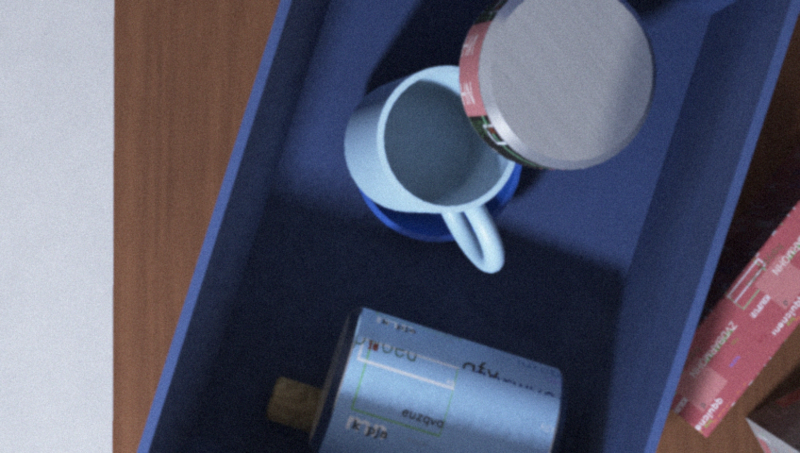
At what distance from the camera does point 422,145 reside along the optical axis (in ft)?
2.325

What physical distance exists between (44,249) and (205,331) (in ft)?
2.443

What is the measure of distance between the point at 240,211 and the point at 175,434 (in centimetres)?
11.1

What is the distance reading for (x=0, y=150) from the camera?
133.4cm

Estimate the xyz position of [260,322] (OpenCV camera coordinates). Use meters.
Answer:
(-0.073, 0.050, 0.732)

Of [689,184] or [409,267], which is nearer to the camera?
[689,184]

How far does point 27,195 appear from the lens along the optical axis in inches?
52.56

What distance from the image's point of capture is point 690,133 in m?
0.683

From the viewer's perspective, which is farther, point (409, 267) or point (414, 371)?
point (409, 267)

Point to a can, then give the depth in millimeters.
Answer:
[433, 394], 642 millimeters

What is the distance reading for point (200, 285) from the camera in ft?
1.851

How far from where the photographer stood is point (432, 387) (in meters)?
0.643

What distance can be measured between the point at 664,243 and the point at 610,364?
0.074 meters

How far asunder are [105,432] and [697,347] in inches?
32.40

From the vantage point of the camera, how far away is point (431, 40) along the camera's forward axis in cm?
72.8

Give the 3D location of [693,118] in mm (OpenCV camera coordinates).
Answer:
(144, -53, 686)

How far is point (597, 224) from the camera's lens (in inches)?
28.77
